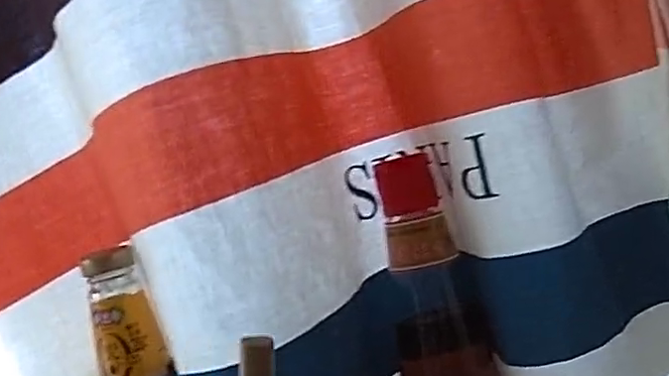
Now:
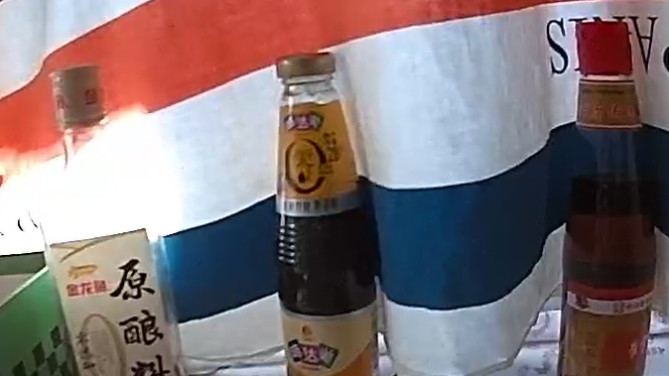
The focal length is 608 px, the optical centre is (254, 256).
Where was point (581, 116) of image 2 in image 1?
[391, 261]
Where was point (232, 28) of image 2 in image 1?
[45, 232]
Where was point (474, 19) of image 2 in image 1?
[228, 199]
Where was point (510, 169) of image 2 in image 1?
[299, 336]
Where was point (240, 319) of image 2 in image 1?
out of view
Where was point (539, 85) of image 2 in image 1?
[333, 241]
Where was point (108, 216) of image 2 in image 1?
out of view
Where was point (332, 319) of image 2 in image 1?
out of view
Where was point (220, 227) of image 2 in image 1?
out of view
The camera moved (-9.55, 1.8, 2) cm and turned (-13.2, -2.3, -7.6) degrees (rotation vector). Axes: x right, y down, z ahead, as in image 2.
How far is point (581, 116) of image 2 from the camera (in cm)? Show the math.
Same point in image 1: (391, 261)
Lens distortion: too large to triangulate
Estimated depth ~ 31.4 cm
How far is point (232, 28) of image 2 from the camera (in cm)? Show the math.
Same point in image 1: (45, 232)
Lens distortion: too large to triangulate
Estimated depth ~ 33.5 cm
